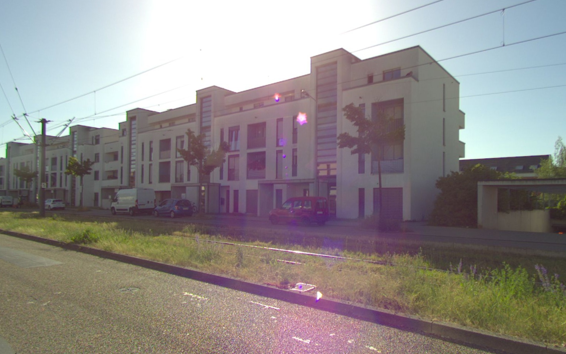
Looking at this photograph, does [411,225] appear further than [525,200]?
No

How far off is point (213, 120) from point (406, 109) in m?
20.9

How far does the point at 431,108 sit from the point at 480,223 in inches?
464

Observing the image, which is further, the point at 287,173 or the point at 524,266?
the point at 287,173

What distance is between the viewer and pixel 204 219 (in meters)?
28.9

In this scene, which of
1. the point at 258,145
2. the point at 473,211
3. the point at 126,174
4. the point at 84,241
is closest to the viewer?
the point at 84,241

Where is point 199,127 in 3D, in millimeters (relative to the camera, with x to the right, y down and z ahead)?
(-9146, -5295, 41153)

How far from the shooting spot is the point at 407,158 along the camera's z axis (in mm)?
25662

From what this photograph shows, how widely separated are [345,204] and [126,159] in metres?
34.8

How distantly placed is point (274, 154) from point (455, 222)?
16.9 metres

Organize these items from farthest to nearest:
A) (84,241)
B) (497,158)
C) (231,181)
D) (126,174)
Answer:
1. (497,158)
2. (126,174)
3. (231,181)
4. (84,241)

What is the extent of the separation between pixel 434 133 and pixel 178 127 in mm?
28093

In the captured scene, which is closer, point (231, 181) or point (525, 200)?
point (525, 200)

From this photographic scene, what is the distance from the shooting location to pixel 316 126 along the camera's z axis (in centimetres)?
3095

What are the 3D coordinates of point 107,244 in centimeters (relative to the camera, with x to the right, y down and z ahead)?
(-463, 173, 979)

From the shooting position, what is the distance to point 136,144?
4937cm

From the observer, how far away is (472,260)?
9.48 m

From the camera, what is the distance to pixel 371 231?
61.6ft

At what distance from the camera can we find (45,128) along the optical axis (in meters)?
27.9

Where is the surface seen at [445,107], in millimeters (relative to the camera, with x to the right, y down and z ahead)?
(13950, -5759, 31876)

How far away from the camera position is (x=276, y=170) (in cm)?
3341

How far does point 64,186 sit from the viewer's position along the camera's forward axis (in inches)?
2499

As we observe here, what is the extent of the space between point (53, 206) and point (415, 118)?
45.0 metres
